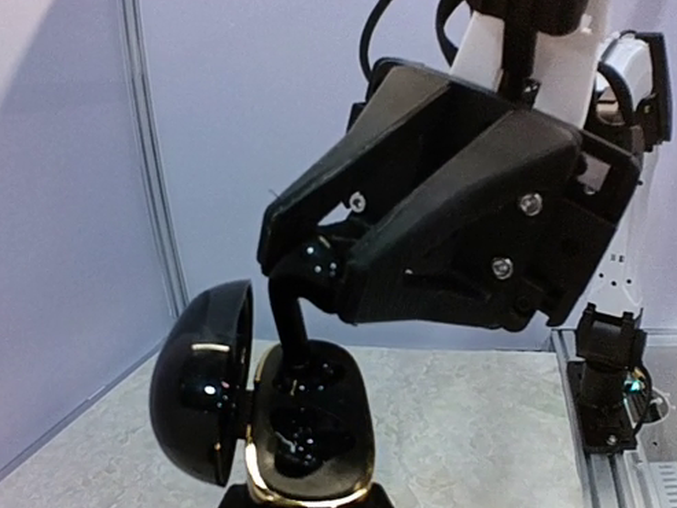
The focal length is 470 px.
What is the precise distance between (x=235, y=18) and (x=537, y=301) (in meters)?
0.776

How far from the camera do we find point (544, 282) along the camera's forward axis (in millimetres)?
143

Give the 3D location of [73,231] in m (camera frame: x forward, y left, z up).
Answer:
(0.686, 0.436, 0.039)

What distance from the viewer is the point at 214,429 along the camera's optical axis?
0.268 ft

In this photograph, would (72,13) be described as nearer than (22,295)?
No

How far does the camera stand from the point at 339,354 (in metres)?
0.104

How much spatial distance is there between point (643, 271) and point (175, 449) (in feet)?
2.624

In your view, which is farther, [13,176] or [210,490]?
[13,176]

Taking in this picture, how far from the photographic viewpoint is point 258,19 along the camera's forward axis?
72.9 cm

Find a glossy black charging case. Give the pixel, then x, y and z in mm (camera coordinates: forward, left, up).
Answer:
(305, 415), at (90, 6, -32)

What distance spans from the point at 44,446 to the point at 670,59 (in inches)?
43.65

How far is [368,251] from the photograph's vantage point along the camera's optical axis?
89 mm

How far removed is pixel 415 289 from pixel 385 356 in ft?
2.174

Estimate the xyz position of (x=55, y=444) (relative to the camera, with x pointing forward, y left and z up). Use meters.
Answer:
(0.553, 0.407, -0.277)

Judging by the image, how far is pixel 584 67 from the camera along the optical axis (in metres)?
0.129

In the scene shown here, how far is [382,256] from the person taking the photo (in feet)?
0.290

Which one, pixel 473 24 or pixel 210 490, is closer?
pixel 473 24

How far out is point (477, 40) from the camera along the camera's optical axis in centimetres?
14.0

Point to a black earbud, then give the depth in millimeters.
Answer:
[289,319], 100 millimeters
